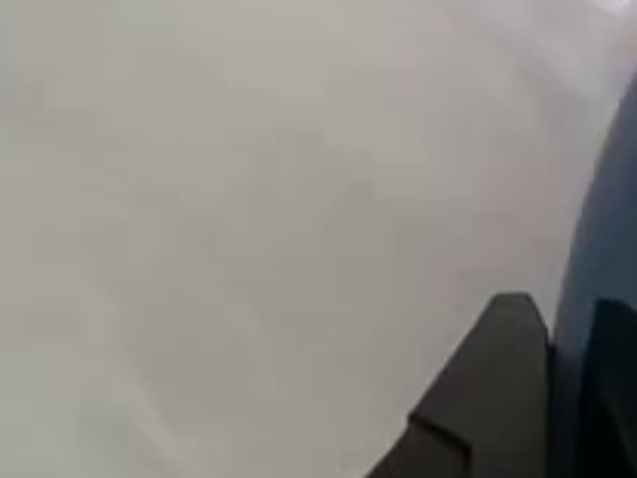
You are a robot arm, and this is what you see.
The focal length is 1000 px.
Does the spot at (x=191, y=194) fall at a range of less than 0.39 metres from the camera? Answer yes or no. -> yes
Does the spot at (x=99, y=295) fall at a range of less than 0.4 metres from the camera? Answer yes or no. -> yes
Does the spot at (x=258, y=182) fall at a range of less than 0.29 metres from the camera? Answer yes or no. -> yes
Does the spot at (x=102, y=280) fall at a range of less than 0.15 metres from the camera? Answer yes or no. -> no
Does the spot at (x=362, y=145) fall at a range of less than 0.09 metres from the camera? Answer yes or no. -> no
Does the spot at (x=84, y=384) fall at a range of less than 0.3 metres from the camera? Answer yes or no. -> yes
